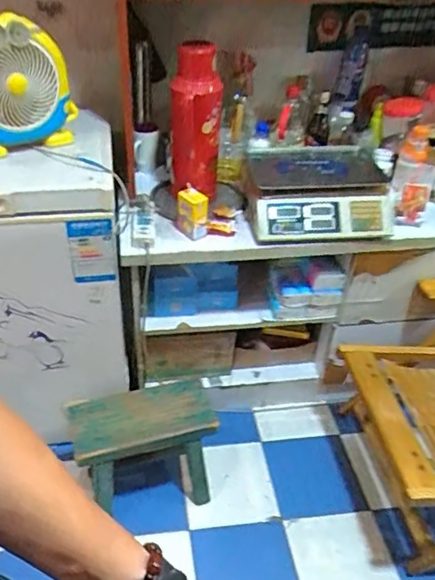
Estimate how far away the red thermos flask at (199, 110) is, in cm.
133.9
